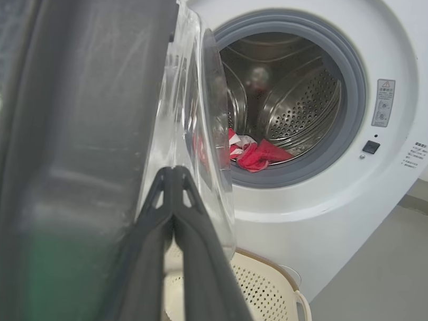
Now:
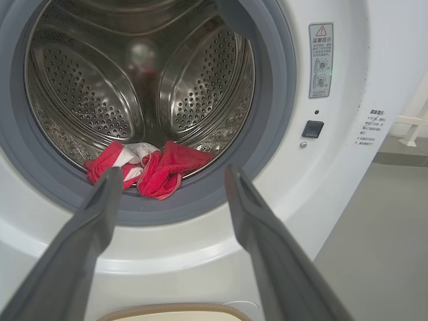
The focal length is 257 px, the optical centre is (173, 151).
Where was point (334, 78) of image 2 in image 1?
[392, 115]
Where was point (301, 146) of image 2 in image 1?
[361, 157]
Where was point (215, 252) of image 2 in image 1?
[279, 217]
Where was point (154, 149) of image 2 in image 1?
[253, 141]
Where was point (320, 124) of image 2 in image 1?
[377, 144]
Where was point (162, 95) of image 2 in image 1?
[265, 108]
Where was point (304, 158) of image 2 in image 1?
[361, 167]
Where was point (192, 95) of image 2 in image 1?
[290, 113]
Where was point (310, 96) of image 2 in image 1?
[372, 124]
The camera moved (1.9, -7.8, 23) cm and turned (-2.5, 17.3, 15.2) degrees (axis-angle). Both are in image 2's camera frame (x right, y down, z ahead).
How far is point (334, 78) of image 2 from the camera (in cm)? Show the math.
In image 1: (392, 115)
Lens distortion: too large to triangulate
Depth ≈ 29.3 cm
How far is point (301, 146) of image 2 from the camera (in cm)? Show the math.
In image 1: (361, 157)
Lens distortion: small
Corrected for the turn = (361, 157) rotated by (2.5, -17.3, -15.2) degrees = (257, 113)
Parallax in x = 257 − 301 = -44 px
Pixels from centre = 257 − 173 = 84 px
Depth = (focal length × move right − pixels from centre × move ahead) / parallax = (257 × 1.9 − 84 × 23) / (-44) = (488.3 − 1932) / (-44) = -1443.7 / (-44) = 32.8 cm
